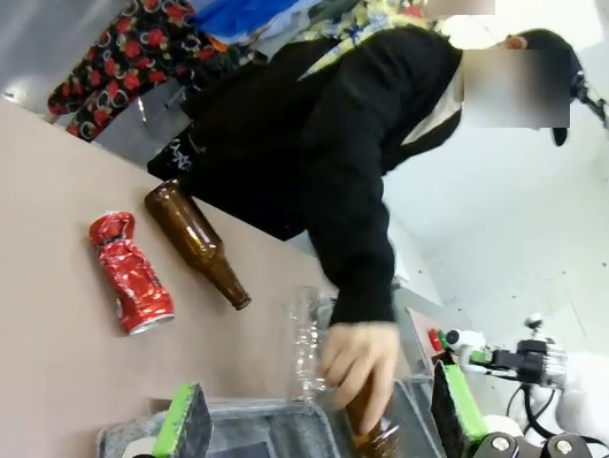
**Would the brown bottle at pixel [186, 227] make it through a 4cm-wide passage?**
No.

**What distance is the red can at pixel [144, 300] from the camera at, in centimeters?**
38.9cm.

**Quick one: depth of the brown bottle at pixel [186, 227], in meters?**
0.506m.

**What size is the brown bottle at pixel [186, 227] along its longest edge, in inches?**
7.6in.

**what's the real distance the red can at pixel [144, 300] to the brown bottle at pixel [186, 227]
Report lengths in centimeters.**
14.5cm.

